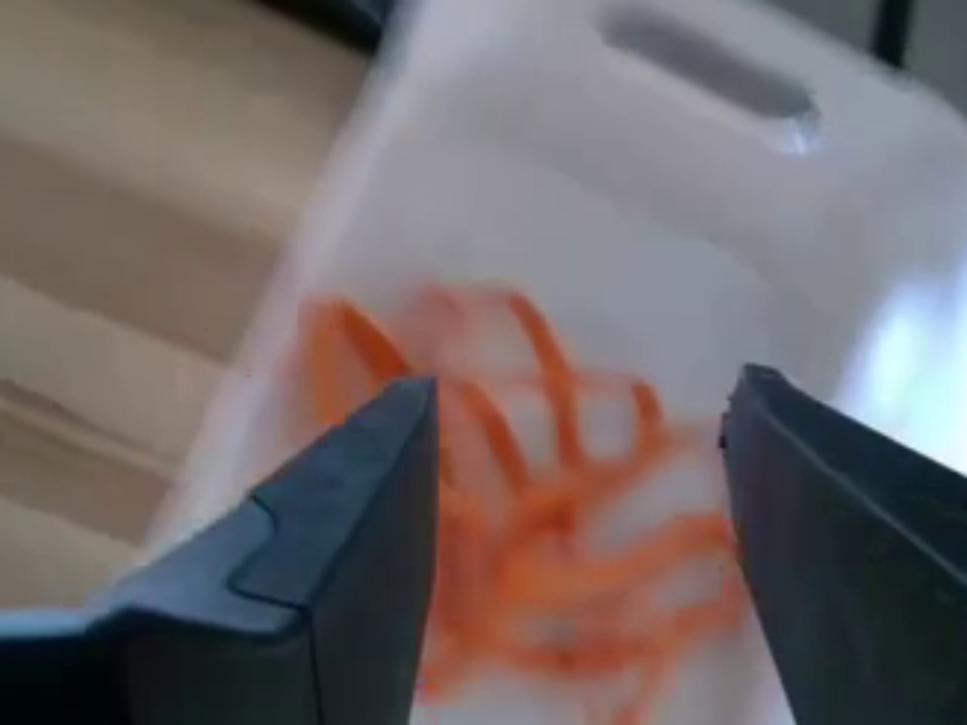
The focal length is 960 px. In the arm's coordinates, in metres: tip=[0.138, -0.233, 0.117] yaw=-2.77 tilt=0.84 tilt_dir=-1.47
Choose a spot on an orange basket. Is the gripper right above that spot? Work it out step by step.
Orange basket: pixel (871, 219)
Where the gripper would land: (393, 551)
Error right in the picture ≈ 0.107 m
Error up in the picture ≈ 0.079 m
Picture right, in the arm's axes = (cos(yaw), sin(yaw)) = (cos(-2.77), sin(-2.77)) = (-0.932, -0.363)
Picture up, in the arm's axes = (-sin(yaw), cos(yaw)) = (0.363, -0.932)
Move = error right × picture right + error up × picture up = 0.107 × (-0.932, -0.363) + 0.079 × (0.363, -0.932) = (-0.071, -0.112) m
Goal = tip + move = (0.138, -0.233) + (-0.071, -0.112) = (0.067, -0.345) m
Distance to move = √((-0.071)² + (-0.112)²) = 0.133 m
Lined up (within 0.02 m)? 0.133 ≥ 0.02, so no
